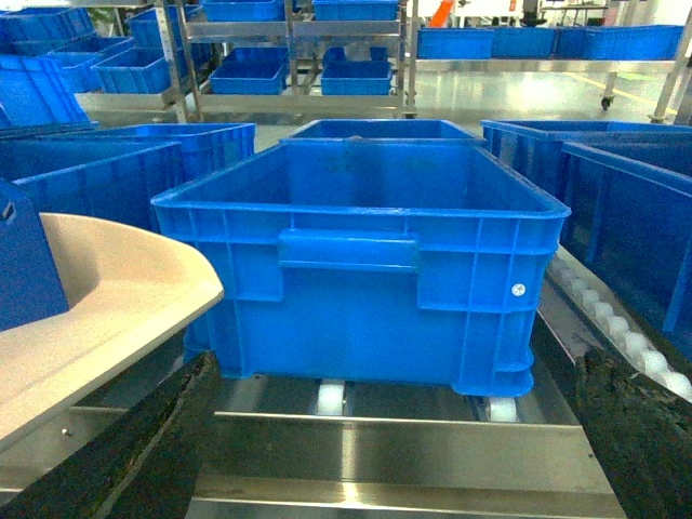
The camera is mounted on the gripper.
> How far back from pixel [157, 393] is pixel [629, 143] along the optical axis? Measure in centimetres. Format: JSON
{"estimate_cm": 62.5}
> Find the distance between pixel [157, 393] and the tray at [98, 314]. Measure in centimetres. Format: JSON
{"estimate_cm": 24.6}
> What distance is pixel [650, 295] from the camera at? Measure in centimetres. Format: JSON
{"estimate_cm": 47.5}
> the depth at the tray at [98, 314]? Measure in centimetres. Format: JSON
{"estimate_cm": 29.0}
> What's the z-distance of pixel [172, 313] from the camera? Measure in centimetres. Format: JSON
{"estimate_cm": 28.0}
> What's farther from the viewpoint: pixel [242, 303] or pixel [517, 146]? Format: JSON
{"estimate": "pixel [517, 146]"}
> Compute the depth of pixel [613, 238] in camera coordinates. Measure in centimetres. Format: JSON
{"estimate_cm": 55.9}
